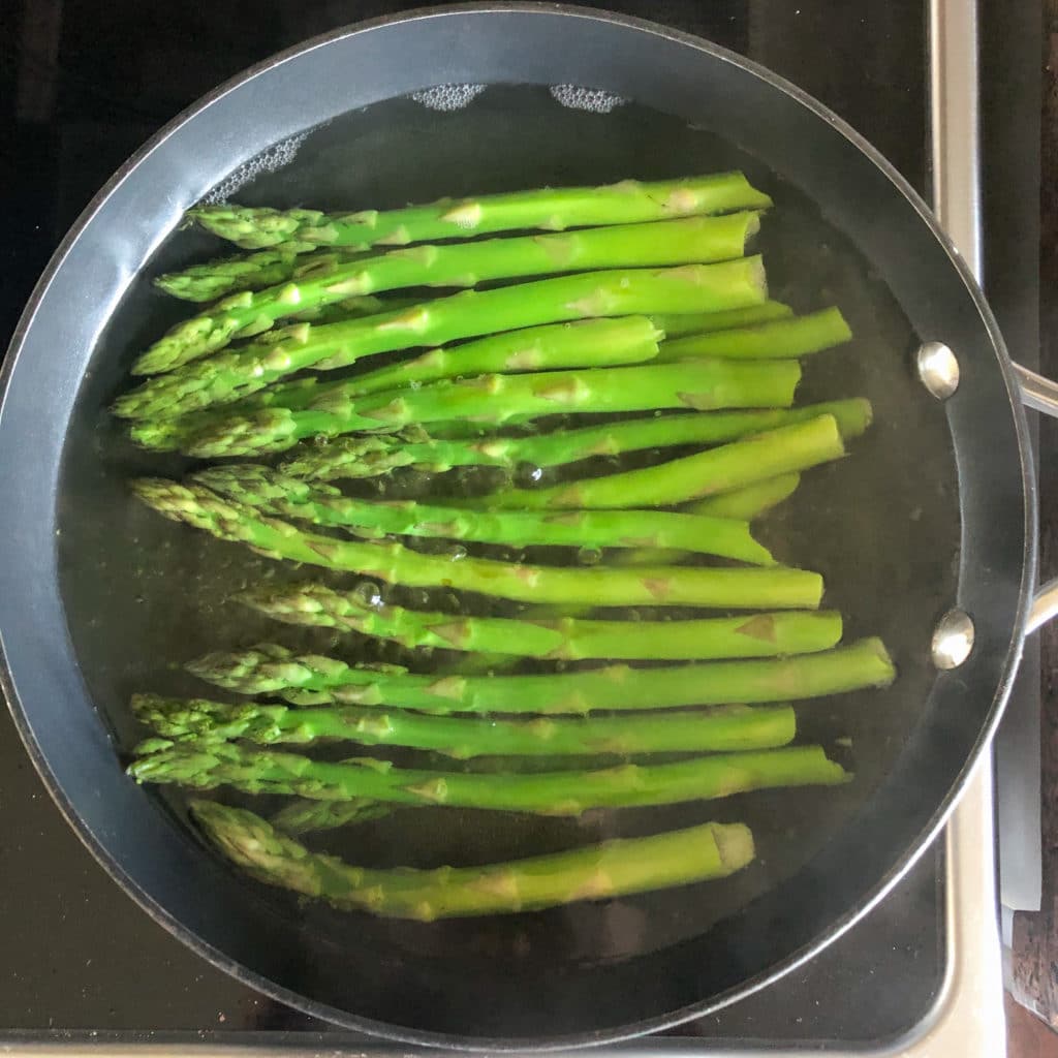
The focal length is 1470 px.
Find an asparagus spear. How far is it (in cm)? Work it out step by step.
Location: (488, 789)
Edge pixels: (128, 768), (847, 779)
Span in the image = √((847 - 128)² + (779 - 768)²) = 719 px
True span ≈ 20.0 cm
Distance from the camera = focal length · true span / span in the image = 1470 · 20.0 / 719 = 40.9 cm
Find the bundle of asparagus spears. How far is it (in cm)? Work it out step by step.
Location: (527, 569)
Edge pixels: (500, 199), (500, 908)
Span in the image = 908 - 199 = 709 px
True span ≈ 19.9 cm
Distance from the camera = focal length · true span / span in the image = 1470 · 19.9 / 709 = 41.3 cm
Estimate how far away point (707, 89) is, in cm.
41.7
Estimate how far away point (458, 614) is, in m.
0.414
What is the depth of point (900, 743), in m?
0.417
